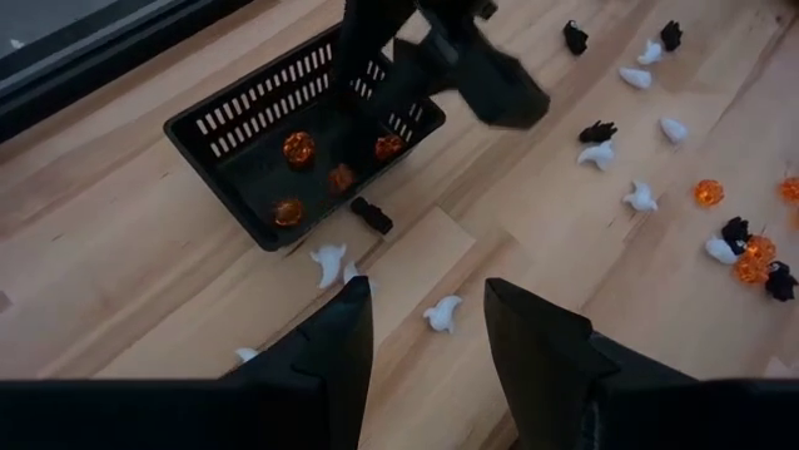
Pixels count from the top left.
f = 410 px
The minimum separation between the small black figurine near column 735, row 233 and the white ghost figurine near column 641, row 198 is 0.06 m.
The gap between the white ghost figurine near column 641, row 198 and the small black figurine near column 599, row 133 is 0.04 m.
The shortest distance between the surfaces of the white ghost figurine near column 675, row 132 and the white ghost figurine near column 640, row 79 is 0.04 m.
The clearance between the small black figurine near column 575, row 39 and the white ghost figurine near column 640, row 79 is 0.04 m.
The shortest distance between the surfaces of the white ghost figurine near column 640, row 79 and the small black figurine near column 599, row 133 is 0.07 m.
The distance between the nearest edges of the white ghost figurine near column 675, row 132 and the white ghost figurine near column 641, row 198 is 0.07 m.
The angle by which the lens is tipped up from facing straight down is 22 deg.
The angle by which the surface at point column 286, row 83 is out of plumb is 10 deg.
